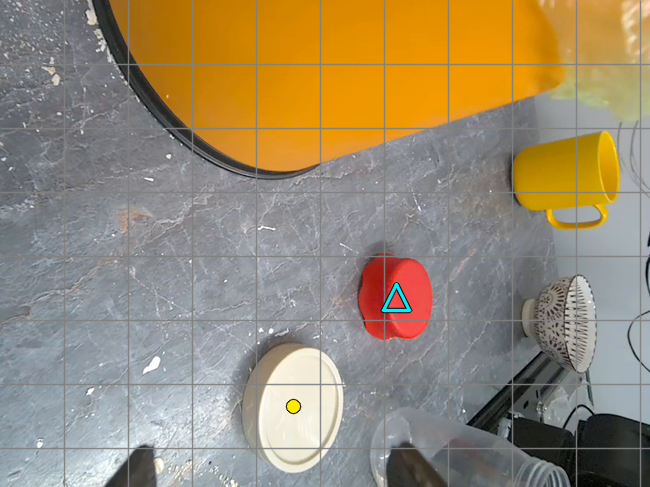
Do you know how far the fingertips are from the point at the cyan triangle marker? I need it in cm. 26.1 cm
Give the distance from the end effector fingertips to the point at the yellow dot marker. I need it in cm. 19.5 cm
